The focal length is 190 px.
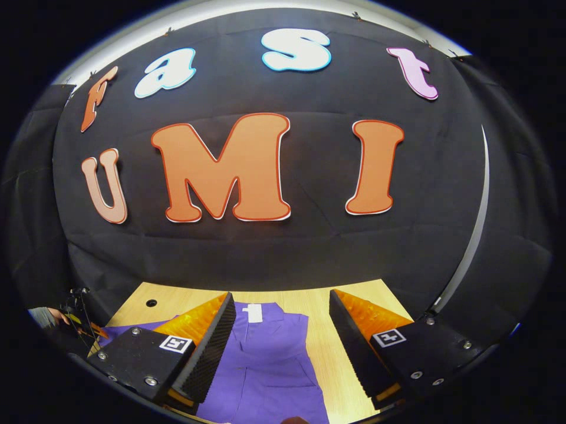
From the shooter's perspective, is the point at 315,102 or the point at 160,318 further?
the point at 160,318

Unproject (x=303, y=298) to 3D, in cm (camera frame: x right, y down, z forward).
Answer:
(8.1, 37.6, 65.4)

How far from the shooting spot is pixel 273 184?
444 millimetres

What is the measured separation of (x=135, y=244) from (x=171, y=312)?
323 millimetres

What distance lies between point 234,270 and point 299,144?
496mm

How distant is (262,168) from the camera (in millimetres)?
423

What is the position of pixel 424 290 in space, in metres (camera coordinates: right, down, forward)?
(0.717, 0.431, 0.672)

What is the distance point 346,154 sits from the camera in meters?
0.425

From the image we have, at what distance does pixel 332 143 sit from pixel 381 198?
0.750ft

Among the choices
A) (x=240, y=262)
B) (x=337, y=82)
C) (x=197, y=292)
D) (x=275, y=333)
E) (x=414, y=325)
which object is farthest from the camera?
(x=197, y=292)

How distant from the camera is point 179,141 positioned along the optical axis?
0.378m

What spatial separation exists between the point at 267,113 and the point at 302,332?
67.9cm

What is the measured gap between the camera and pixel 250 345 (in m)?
0.415

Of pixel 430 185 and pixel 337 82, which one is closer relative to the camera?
pixel 337 82

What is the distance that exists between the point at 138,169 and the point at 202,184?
0.713ft

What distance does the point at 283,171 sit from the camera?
434mm

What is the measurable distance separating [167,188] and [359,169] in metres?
0.505

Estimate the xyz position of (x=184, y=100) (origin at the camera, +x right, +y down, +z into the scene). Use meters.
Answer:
(-0.234, -0.313, 0.340)

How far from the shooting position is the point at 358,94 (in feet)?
1.162

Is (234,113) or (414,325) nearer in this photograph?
(414,325)

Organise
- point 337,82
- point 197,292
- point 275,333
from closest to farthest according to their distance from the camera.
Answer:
point 337,82, point 275,333, point 197,292

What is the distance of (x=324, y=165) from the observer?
43.4cm

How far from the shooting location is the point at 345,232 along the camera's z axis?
545mm
